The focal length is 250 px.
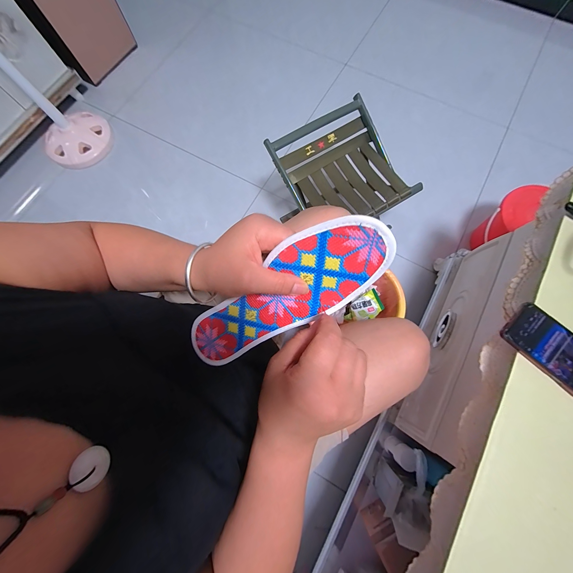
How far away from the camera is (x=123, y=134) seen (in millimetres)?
1108

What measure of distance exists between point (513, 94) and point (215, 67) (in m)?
1.448

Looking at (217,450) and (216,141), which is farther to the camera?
(216,141)

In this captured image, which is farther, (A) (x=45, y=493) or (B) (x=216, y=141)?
(B) (x=216, y=141)

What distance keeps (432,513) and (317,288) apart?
415 millimetres

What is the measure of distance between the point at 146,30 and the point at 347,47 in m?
0.992

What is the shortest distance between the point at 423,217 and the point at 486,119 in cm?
64.5

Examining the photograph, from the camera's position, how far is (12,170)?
100.4 cm

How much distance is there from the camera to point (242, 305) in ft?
0.884

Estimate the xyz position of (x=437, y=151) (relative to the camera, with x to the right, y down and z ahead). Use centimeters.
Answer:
(68.3, -60.9, 111.7)

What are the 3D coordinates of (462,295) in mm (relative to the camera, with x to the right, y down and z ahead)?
(477, 24, 668)

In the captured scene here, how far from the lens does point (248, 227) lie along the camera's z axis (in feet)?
0.715

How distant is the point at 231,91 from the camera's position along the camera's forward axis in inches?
47.67

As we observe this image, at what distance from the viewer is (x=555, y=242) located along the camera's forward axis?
42.6cm

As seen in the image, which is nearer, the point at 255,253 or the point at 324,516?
the point at 255,253

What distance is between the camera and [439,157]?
3.641ft

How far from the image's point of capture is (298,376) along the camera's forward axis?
0.595 feet

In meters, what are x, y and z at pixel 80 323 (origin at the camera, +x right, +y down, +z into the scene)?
(-0.170, 0.030, 0.204)

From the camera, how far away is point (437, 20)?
1.296m

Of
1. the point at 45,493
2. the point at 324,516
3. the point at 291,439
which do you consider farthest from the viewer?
the point at 324,516

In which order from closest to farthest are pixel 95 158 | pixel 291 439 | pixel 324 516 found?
1. pixel 291 439
2. pixel 324 516
3. pixel 95 158

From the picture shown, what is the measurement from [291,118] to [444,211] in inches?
32.25

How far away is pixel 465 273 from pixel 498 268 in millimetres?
104
